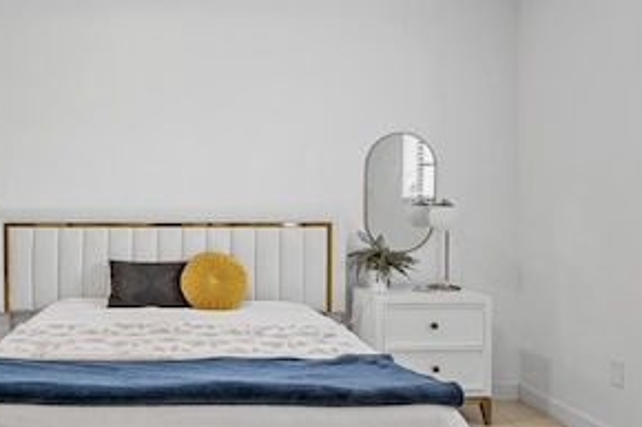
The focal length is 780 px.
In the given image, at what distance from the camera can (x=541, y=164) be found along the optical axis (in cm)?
488

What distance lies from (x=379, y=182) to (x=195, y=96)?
4.10ft

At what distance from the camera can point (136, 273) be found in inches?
169

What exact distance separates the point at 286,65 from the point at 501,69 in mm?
1338

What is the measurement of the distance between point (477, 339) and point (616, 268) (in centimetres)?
83

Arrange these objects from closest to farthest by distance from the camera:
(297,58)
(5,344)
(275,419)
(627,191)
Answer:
(275,419), (5,344), (627,191), (297,58)

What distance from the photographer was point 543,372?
4849 millimetres

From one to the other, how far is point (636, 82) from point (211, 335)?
2.33 meters

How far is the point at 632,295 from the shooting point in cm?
405

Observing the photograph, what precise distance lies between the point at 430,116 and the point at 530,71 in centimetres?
62

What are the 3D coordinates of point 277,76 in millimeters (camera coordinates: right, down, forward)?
(-278, -843, 4844)

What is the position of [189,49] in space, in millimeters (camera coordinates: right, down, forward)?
(-813, -1005, 4742)

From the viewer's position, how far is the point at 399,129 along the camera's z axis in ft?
16.4

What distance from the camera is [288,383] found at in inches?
97.1

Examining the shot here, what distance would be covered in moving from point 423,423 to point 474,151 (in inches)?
114

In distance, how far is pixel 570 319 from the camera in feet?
15.0

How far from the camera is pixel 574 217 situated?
4541 millimetres

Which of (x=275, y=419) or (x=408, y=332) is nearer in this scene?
(x=275, y=419)

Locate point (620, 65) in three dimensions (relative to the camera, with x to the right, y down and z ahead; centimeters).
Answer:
(142, -72, 413)

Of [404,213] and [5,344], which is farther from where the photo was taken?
[404,213]

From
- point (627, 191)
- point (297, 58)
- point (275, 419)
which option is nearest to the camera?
point (275, 419)

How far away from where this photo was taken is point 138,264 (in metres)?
4.37

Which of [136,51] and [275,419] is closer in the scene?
[275,419]
